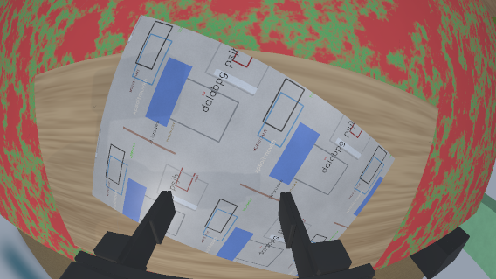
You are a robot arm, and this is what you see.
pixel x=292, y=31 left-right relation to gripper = right
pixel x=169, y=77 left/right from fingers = left: 1.5 inches
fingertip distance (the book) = 1.5 inches
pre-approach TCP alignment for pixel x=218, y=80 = left: 0.2 inches; up: 2.7 inches
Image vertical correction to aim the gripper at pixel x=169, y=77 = up
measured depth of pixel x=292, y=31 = 4.7 inches
